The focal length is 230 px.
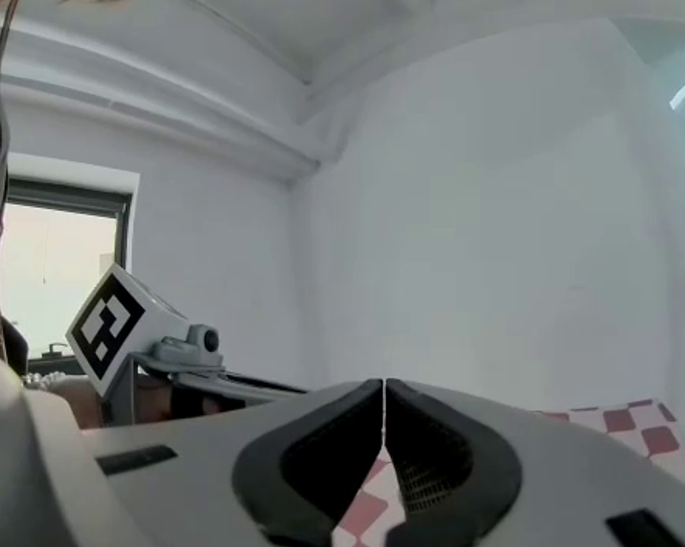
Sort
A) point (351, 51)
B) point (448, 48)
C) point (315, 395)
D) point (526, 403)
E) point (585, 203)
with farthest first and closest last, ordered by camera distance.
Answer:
point (351, 51) > point (448, 48) > point (526, 403) > point (585, 203) > point (315, 395)

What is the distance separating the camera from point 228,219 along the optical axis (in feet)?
4.61

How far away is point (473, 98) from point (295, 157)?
1.18m

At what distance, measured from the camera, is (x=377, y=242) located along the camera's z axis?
133.9 centimetres

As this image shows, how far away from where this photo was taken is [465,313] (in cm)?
103.6

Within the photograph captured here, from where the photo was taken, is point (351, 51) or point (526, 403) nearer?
point (526, 403)

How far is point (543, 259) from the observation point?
808 mm

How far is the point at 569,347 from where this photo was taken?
0.73 metres

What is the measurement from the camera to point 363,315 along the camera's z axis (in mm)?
1408

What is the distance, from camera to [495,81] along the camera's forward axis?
0.86 meters

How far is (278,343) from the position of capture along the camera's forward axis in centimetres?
159.4

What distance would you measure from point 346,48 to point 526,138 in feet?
6.00

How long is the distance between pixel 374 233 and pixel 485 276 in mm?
669

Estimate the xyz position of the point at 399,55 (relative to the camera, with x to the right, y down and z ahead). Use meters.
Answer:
(0.345, -1.582, 1.263)

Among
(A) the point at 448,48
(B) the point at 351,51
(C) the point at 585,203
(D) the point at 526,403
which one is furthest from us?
(B) the point at 351,51

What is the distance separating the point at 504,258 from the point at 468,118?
774 mm

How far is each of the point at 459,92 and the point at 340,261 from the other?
1257 mm

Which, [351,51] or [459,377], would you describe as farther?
[351,51]

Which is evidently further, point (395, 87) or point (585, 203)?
point (395, 87)

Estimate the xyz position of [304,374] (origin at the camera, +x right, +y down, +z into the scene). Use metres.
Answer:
(-0.299, 0.759, 1.721)

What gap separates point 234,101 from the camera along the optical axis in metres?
0.97

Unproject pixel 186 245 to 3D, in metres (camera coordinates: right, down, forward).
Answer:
(-0.857, -0.143, 1.196)

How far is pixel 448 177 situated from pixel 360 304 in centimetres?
88.9
